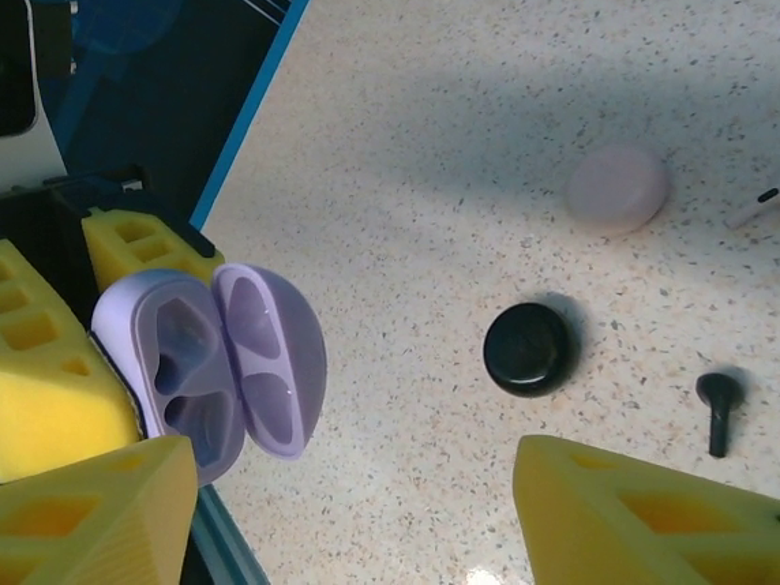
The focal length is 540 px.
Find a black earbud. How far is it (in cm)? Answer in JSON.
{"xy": [719, 405], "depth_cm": 20.8}
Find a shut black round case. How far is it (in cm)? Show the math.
Position in the image: (531, 349)
Endpoints: (529, 303), (529, 396)
Size in pixels = 396 - 303 = 93 px
Physical size ~ 4.7 cm
Distance from the camera = focal length * physical size / size in pixels = 540 * 4.7 / 93 = 27.3 cm
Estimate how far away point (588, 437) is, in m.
0.25
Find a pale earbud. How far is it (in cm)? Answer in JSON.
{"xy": [756, 207], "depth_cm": 22.2}
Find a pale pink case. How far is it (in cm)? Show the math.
Position in the image: (617, 188)
Endpoints: (586, 228), (648, 150)
Size in pixels = sqrt((648 - 586)**2 + (228 - 150)**2) = 100 px
Physical size ~ 4.6 cm
Distance from the camera = focal length * physical size / size in pixels = 540 * 4.6 / 100 = 24.8 cm
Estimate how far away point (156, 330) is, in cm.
10.6
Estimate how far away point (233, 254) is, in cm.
58.6
